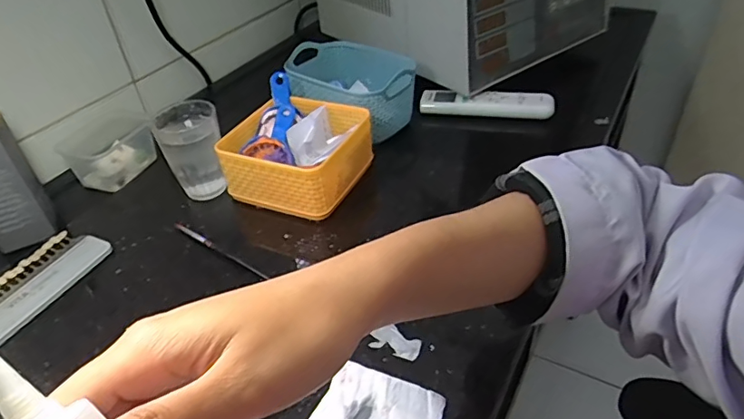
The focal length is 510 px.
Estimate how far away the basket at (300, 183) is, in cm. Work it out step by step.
Edges: (216, 154), (374, 155)
True size across the line of sight ≈ 17.6 cm
Size in pixels = √((374 − 216)² + (155 − 154)²) = 158 px
Depth = focal length × true size / size in pixels = 510 × 17.6 / 158 = 56.8 cm
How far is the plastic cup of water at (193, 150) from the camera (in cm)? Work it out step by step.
Edges: (181, 101), (201, 201)
True size across the line of sight ≈ 11.3 cm
Size in pixels = √((201 − 181)² + (201 − 101)²) = 102 px
Depth = focal length × true size / size in pixels = 510 × 11.3 / 102 = 56.5 cm
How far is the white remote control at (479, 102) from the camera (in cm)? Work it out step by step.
Edges: (420, 101), (555, 107)
True size across the line of sight ≈ 18.7 cm
Size in pixels = √((555 − 420)² + (107 − 101)²) = 135 px
Depth = focal length × true size / size in pixels = 510 × 18.7 / 135 = 70.6 cm
